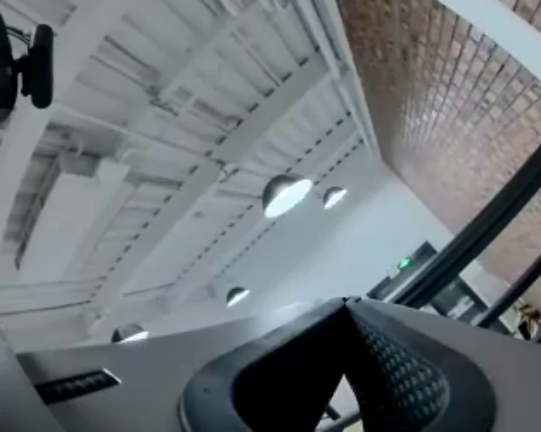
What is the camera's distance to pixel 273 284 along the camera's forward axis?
228.73 inches

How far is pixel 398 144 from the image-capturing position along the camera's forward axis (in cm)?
313.5

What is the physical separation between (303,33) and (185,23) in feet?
4.006

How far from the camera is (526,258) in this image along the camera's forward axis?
182.6 cm

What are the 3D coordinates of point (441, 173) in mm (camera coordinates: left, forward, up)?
(-1863, 2429, 424)

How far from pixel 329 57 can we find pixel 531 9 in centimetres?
198.5

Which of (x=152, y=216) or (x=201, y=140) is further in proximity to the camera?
(x=152, y=216)

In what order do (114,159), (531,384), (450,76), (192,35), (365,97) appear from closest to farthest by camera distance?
(531,384) → (450,76) → (192,35) → (114,159) → (365,97)

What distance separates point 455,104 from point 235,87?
206.6cm

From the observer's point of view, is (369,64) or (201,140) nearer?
(369,64)

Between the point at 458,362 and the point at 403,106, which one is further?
the point at 403,106

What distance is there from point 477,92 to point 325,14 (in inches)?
58.26

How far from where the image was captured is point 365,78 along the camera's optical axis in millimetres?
2178

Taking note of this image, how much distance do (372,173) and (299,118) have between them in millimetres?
2263

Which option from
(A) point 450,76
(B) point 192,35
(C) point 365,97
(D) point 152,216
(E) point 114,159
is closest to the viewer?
(A) point 450,76

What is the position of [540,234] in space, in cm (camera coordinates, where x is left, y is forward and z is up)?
(-188.7, 125.6, -23.1)

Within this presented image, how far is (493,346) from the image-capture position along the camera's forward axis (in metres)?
0.058

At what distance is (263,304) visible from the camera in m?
5.896

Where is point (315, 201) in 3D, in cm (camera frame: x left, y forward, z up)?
(-92.3, 543.4, 29.5)

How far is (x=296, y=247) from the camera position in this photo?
18.357ft

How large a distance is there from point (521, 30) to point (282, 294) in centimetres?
583.1

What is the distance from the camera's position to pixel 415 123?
1.959 meters

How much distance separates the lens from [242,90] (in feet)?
8.428
